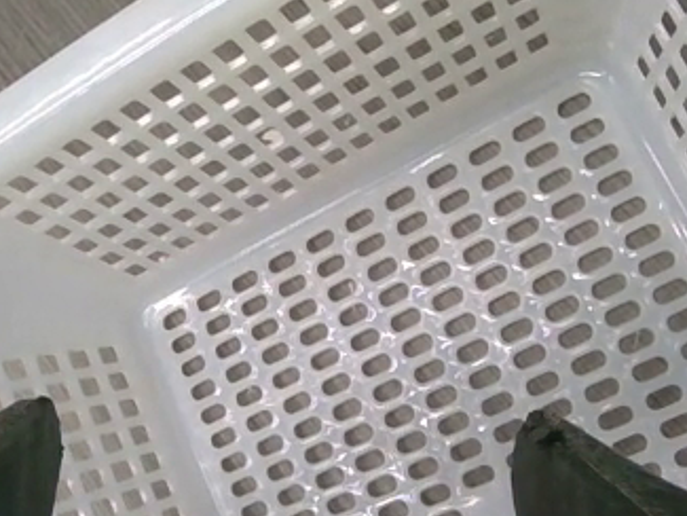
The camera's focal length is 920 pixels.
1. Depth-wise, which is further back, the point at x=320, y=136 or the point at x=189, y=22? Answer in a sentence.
Between the point at x=320, y=136 and the point at x=189, y=22, the object deeper in the scene is the point at x=320, y=136.
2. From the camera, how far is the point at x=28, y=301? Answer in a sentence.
Looking through the camera, the point at x=28, y=301 is about 29.6 centimeters away.
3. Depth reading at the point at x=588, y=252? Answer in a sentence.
The image puts the point at x=588, y=252 at a depth of 29.9 centimeters.
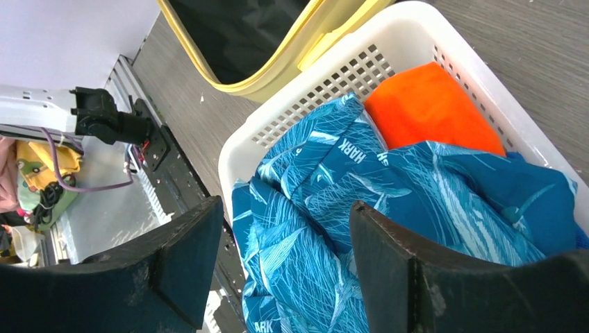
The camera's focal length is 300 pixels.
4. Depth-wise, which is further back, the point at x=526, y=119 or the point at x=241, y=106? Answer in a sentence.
Between the point at x=526, y=119 and the point at x=241, y=106, the object deeper in the scene is the point at x=241, y=106.
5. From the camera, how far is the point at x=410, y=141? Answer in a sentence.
Looking through the camera, the point at x=410, y=141 is about 22.1 centimeters away.
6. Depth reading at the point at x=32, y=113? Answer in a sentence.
The image puts the point at x=32, y=113 at a depth of 49.2 centimeters.
